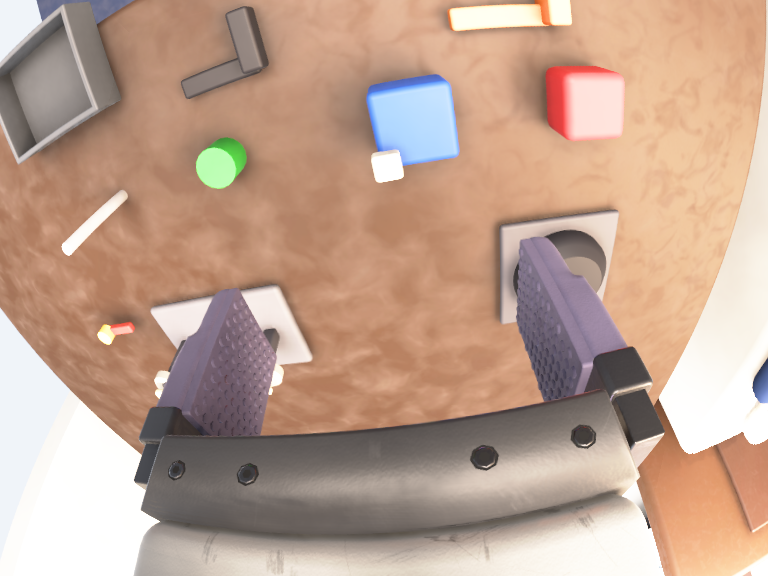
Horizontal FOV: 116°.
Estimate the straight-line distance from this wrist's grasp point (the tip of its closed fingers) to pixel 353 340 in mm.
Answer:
315

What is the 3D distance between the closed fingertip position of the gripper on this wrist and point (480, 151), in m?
0.22

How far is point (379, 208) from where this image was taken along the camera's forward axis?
33.3cm

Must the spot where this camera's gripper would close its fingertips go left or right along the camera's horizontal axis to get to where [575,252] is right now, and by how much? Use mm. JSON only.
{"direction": "right", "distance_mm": 180}

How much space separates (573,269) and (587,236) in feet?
0.12

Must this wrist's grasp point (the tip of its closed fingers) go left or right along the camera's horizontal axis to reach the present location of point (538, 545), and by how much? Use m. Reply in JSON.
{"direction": "right", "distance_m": 0.023}

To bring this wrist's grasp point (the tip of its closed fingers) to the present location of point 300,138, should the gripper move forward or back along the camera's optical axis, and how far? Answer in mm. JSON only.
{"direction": "forward", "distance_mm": 158}

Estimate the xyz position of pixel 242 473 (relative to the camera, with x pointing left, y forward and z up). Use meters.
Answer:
(0.027, 0.062, -0.035)

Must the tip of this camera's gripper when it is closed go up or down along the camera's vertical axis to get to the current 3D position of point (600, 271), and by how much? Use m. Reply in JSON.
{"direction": "up", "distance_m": 0.023}

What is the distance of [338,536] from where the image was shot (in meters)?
0.05

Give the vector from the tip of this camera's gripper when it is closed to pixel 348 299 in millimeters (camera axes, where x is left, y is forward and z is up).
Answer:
(37, 268, -6)

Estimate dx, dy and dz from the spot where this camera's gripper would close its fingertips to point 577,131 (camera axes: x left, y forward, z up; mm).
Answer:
(-144, 108, 123)

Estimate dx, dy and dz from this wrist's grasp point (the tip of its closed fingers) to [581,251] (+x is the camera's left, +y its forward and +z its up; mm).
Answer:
(-187, 192, 41)

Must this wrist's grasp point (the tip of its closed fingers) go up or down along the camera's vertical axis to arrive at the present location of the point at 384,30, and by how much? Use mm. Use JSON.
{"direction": "up", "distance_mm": 197}

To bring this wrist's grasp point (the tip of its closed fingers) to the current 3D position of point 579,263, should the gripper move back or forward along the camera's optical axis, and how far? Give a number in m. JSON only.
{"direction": "forward", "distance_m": 0.195}

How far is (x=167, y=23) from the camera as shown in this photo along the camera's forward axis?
8.50 inches

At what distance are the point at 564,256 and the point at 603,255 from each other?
54mm

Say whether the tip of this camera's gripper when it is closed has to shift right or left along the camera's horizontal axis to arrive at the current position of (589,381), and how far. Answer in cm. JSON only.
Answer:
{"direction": "right", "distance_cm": 4.8}

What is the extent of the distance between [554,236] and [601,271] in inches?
2.53

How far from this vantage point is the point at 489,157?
301 mm
